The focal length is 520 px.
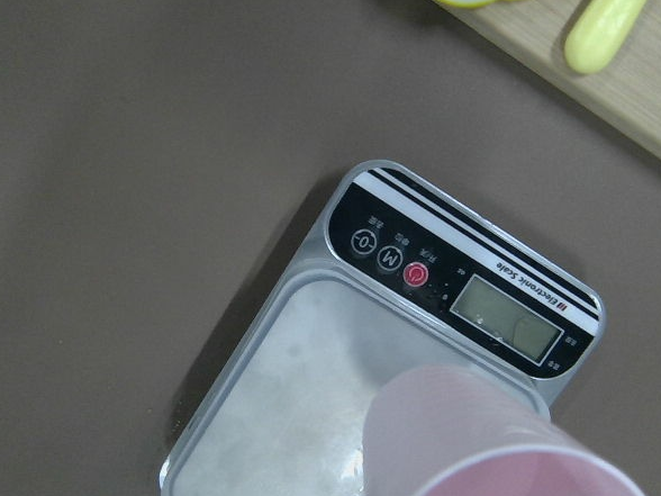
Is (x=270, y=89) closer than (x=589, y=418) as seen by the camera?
Yes

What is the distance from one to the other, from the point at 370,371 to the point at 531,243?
0.107 m

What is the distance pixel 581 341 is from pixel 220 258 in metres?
0.182

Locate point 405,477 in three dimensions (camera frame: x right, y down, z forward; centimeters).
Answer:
(2.1, 6.4, 14.5)

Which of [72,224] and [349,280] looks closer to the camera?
[349,280]

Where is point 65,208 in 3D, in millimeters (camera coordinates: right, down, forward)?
(-130, -19, 258)

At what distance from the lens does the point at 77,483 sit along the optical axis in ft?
0.934

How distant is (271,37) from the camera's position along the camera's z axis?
245mm

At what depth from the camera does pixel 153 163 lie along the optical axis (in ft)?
0.834

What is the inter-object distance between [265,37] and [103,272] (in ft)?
0.459

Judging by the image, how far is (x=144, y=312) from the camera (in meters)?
0.268

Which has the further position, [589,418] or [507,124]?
[589,418]

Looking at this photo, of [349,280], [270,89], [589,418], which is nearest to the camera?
[349,280]

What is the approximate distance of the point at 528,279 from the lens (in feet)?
0.809

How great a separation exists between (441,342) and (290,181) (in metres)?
0.104

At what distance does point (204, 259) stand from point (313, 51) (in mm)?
114

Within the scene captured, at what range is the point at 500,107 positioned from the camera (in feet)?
0.830

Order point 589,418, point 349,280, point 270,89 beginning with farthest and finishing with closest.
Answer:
point 589,418 → point 270,89 → point 349,280

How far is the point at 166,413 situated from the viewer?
0.912 ft

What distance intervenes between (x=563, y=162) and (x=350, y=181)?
11.0cm

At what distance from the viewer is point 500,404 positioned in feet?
0.595

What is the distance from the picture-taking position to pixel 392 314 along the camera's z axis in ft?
0.756

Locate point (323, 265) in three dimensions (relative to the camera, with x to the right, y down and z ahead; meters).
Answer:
(-0.003, 0.008, 0.233)
